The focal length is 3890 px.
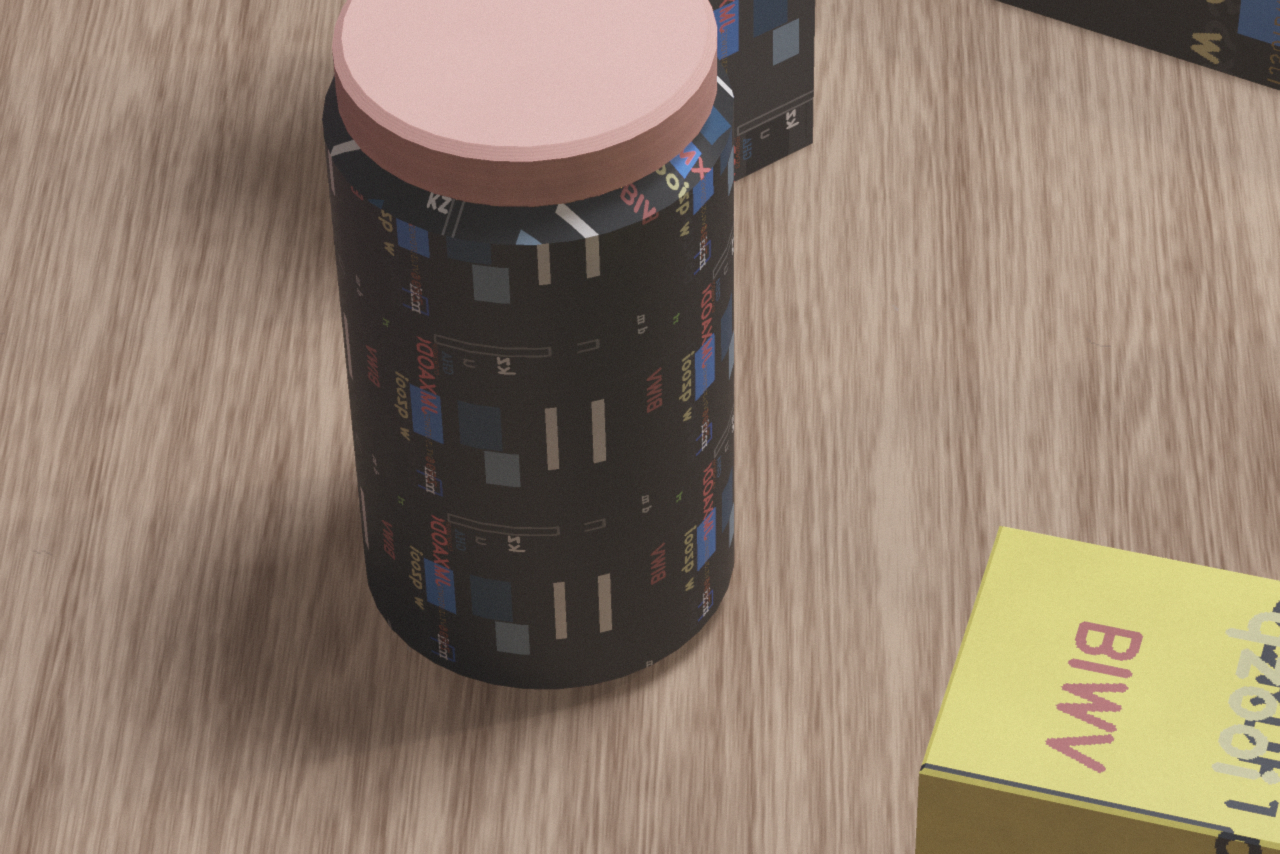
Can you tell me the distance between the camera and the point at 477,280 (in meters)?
0.749

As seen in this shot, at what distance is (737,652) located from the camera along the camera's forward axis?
84.3 cm

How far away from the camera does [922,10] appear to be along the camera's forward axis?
100.3 cm

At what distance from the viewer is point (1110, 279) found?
928 mm

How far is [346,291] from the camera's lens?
0.783 metres

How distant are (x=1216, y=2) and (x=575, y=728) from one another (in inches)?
10.65

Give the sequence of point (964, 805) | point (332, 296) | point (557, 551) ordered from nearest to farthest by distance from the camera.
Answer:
point (964, 805) < point (557, 551) < point (332, 296)

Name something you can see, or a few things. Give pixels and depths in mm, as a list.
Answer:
- jar (537, 326): 756 mm

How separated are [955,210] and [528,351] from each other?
0.214 metres

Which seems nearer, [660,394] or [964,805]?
[964,805]

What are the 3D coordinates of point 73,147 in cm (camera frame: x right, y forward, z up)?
(-14.1, 97.0, 7.0)

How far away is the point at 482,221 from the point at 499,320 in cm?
2.3

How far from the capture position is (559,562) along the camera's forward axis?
802mm

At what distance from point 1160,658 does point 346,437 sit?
9.86 inches

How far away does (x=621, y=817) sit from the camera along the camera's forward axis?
0.811m

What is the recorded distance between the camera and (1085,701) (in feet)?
2.296

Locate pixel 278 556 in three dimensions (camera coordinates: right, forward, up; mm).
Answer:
(-81, 867, -29)

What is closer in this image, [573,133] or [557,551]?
[573,133]
